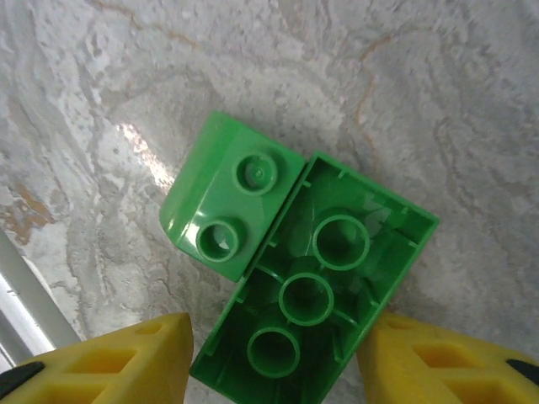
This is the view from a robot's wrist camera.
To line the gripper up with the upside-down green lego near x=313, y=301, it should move 1.1 centimeters right and 0.9 centimeters up.
